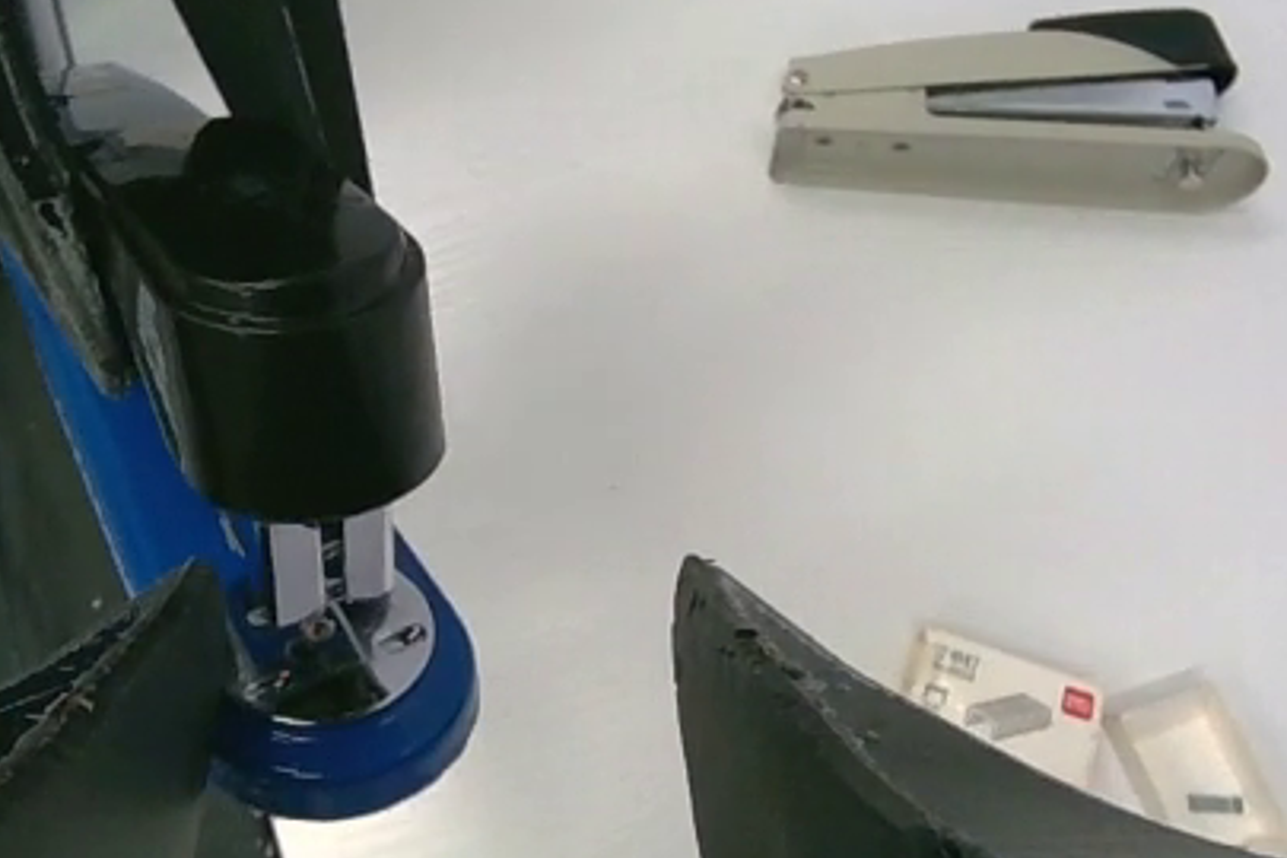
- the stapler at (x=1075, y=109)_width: 5.4 cm
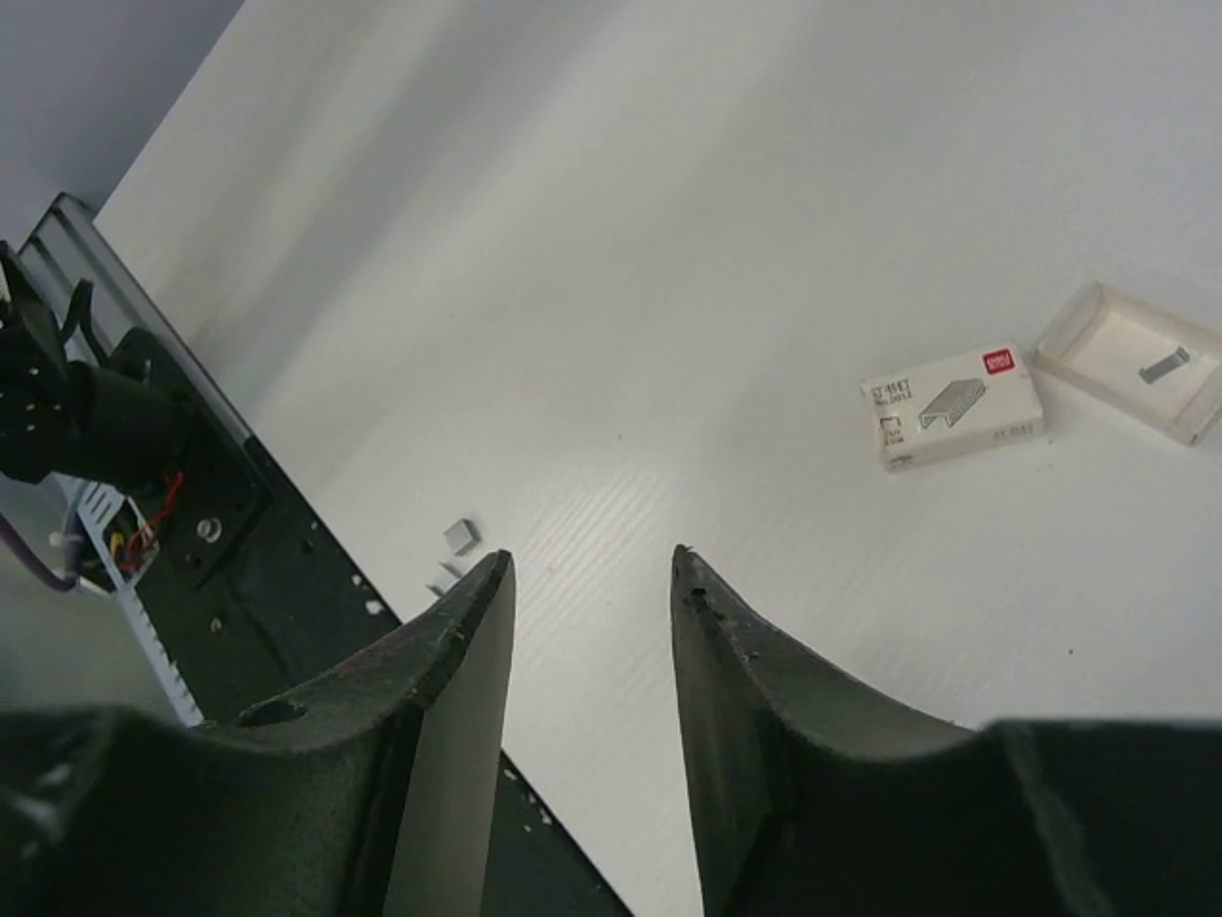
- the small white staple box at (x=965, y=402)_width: 3.3 cm
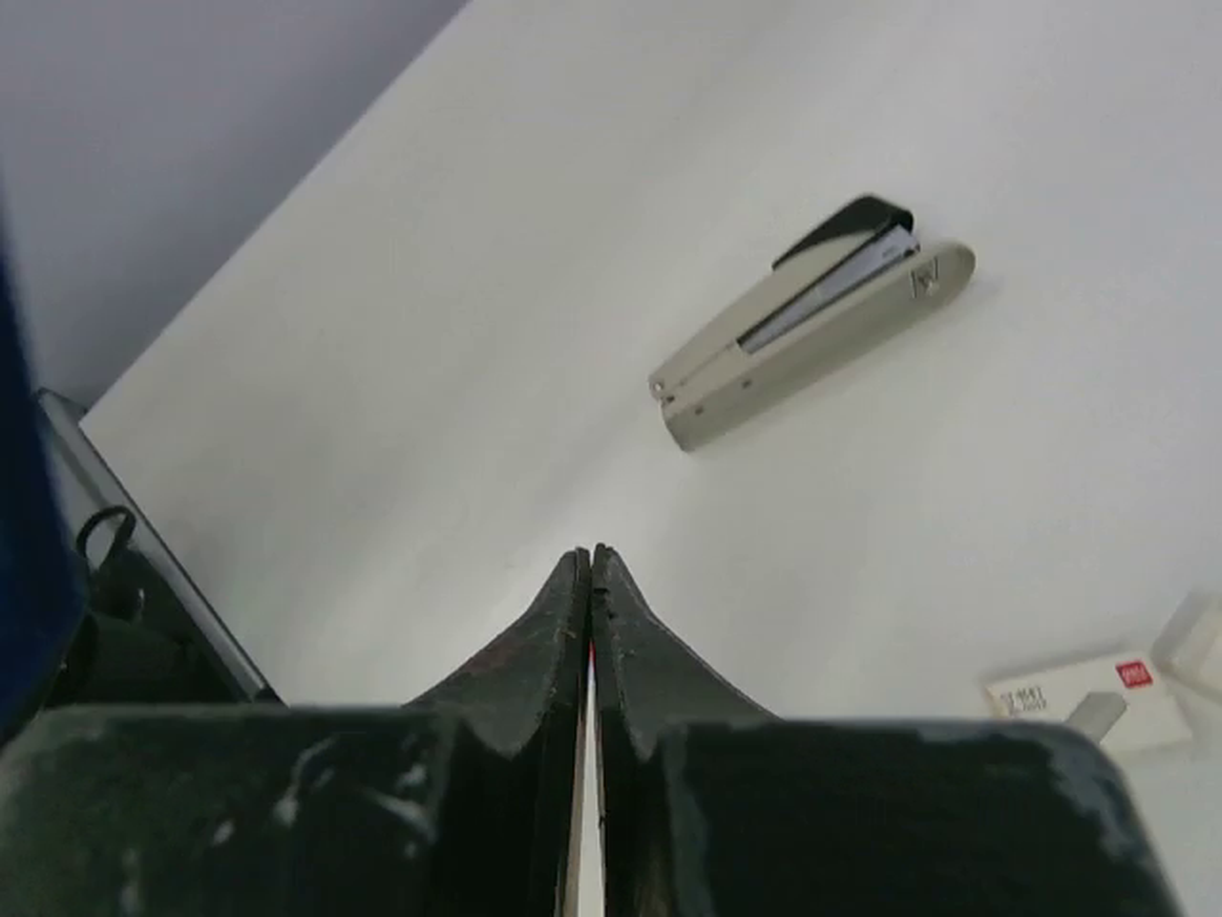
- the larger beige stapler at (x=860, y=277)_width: 5.6 cm
